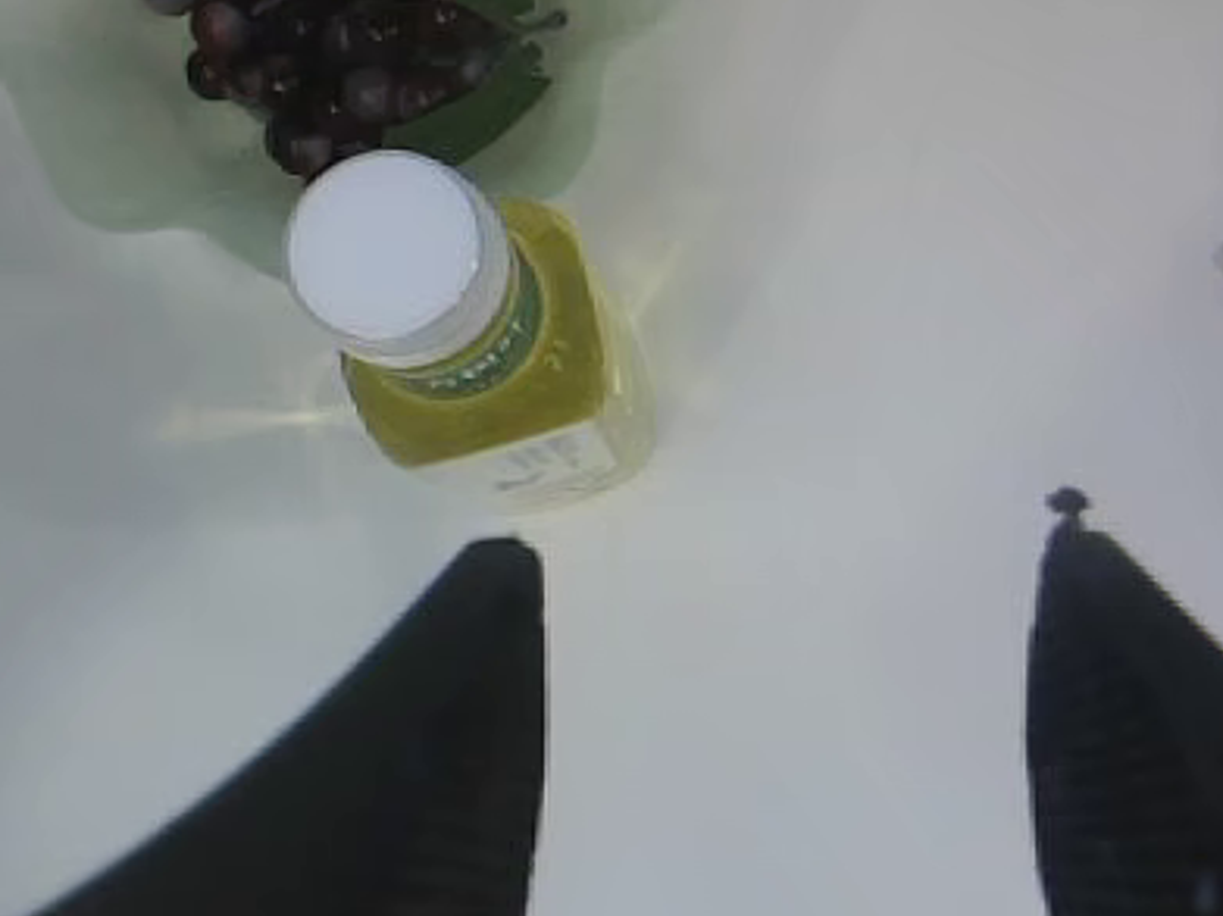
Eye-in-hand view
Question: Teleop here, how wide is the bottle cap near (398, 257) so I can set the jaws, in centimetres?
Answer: 4.4cm

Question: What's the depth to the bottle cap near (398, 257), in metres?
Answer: 0.295m

